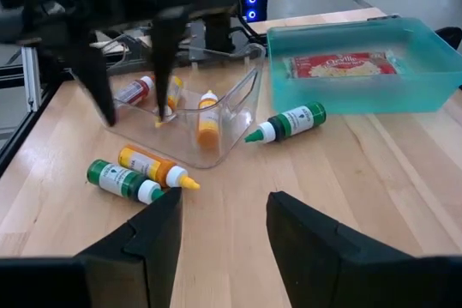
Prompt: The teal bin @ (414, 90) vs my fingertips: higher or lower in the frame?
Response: In the frame, the teal bin @ (414, 90) appears higher than the fingertips.

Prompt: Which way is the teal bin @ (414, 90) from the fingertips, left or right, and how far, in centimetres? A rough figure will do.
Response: The lateral move that lines the hand up with the teal bin @ (414, 90) is 28 cm right.

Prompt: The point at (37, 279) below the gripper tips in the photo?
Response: Yes.

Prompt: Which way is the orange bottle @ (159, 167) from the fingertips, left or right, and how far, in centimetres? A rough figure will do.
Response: The lateral move that lines the hand up with the orange bottle @ (159, 167) is 6 cm left.

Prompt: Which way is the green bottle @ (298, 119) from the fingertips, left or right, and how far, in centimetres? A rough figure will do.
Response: The lateral move that lines the hand up with the green bottle @ (298, 119) is 12 cm right.

